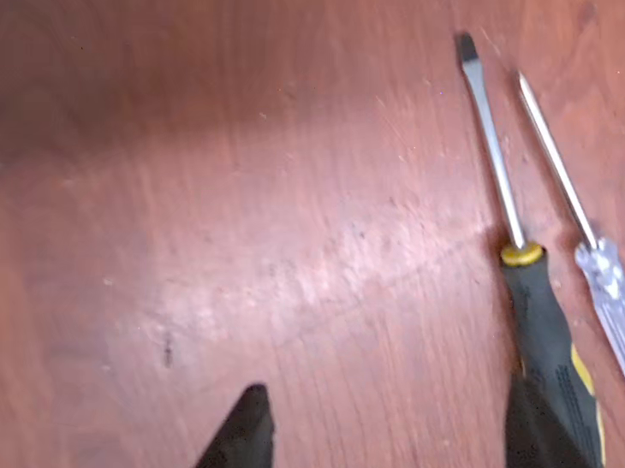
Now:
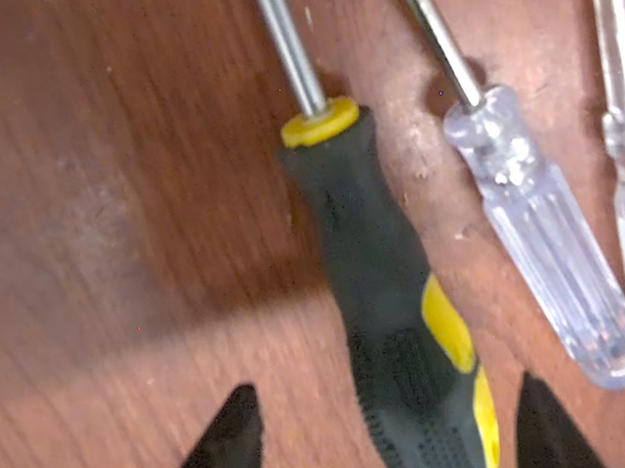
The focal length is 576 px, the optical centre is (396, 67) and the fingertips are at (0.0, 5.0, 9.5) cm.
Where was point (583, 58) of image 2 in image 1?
out of view
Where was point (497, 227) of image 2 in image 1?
[601, 317]
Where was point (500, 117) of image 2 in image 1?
[606, 254]
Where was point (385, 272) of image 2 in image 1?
[554, 335]
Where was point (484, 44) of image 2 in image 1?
[597, 215]
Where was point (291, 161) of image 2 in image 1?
[509, 273]
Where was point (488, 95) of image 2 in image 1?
[600, 242]
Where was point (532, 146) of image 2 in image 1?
[622, 271]
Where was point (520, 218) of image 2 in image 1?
[615, 311]
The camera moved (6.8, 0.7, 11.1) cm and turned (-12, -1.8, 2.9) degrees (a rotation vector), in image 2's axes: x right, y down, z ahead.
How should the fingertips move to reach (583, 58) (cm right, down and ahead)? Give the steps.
Same point in image 1: out of view, so can't triangulate
Depth ≈ 12.2 cm
Right of the camera = (x - centre x) · depth / focal length = (583 - 396) · 12.2 / 576 = 4.0 cm
Down from the camera = (y - centre y) · depth / focal length = (58 - 67) · 12.2 / 576 = -0.2 cm
Offset = (right, down, depth) - fingertips = (4.0, -0.2, 12.2) - (0.0, 5.0, 9.5) = (4.0, -5.2, 2.7) cm
Would the fingertips close on that exact spot? no
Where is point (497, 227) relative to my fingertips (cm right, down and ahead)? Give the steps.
Same point in image 1: (601, 317)
Lens distortion: small
Corrected for the turn = (601, 317) rotated by (12, 1.8, -2.9) degrees = (617, 176)
Shift in x = 617 - 497 = 120 px
Pixels from centre = 617 - 396 = 221 px
Depth = (focal length · move right - pixels from centre · move ahead) / shift = (576 · 6.8 - 221 · 11.1) / 120 = (3916.8 - 2453.1) / 120 = 1463.7 / 120 = 12.2 cm
Right of the camera ≈ 2.1 cm
Down from the camera ≈ 3.2 cm
Offset = (right, down, depth) - fingertips = (2.1, 3.2, 12.2) - (0.0, 5.0, 9.5) = (2.1, -1.8, 2.7) cm
Would the fingertips close on that exact spot? no
